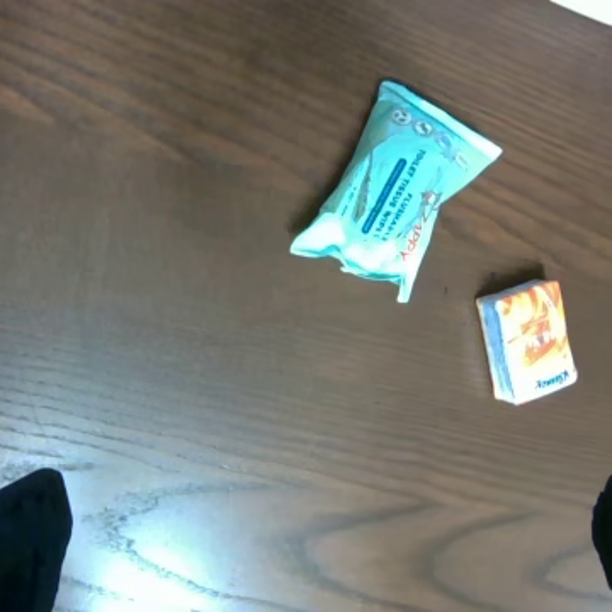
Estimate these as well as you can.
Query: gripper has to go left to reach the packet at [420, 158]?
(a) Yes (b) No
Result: b
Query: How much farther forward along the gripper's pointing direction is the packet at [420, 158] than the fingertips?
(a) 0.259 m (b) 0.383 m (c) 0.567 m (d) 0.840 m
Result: a
